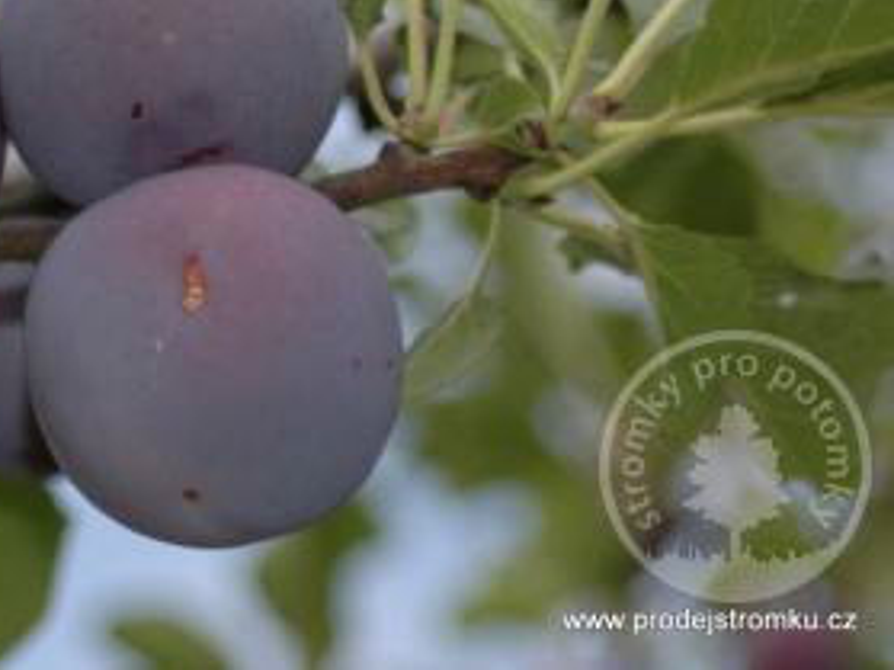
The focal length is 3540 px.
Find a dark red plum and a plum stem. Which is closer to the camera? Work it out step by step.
Dark red plum: pixel (213, 354), depth ≈ 36.8 cm
Plum stem: pixel (43, 232), depth ≈ 41.1 cm
Comparison: 36.8 < 41.1
Closer to the camera: dark red plum
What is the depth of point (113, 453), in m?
0.37
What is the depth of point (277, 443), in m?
0.37
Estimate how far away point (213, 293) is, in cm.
36.9
